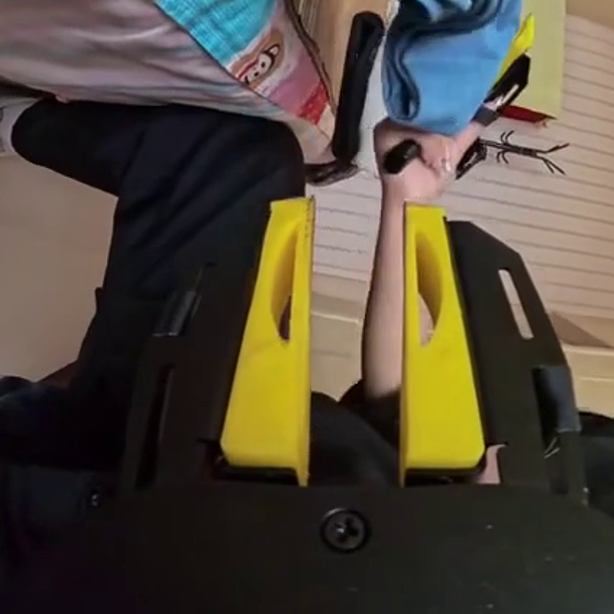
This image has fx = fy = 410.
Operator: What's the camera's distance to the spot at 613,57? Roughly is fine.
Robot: approximately 243 centimetres
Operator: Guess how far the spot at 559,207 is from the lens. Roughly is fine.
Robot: approximately 294 centimetres
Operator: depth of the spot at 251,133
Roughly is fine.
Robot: approximately 55 centimetres
